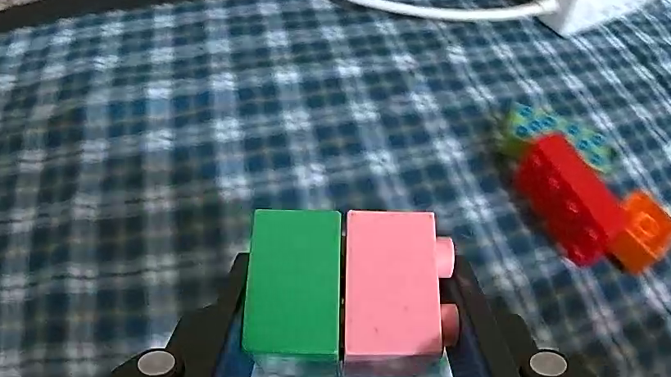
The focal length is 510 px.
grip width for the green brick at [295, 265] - 19 mm
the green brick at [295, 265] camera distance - 101 mm
